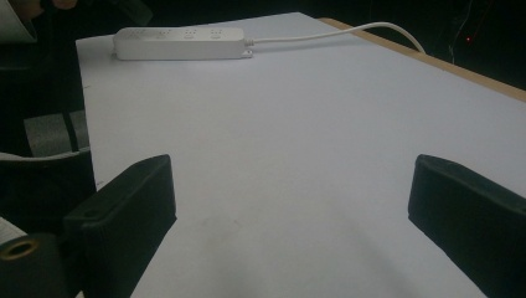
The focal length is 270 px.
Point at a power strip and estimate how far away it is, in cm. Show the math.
Pixel: (200, 42)
Edges: (114, 43), (245, 43)
Size in the image = 245 - 114 = 131 px
Real size ≈ 19.8 cm
Depth = focal length * real size / size in the image = 270 * 19.8 / 131 = 40.8 cm
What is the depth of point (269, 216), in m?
0.204
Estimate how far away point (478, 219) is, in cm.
7.0
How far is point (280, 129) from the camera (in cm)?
29.3
